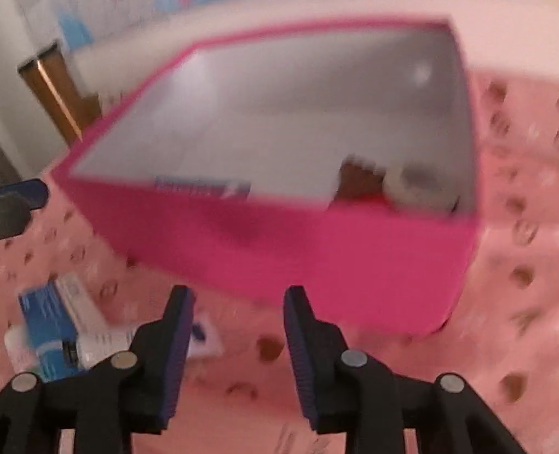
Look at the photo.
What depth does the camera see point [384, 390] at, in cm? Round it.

7 cm

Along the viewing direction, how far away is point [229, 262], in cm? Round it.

20 cm

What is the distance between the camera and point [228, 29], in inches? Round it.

15 in

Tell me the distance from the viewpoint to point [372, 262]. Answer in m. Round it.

0.14 m

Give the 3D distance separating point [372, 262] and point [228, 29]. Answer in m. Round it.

0.37 m

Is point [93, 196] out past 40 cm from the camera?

Nope

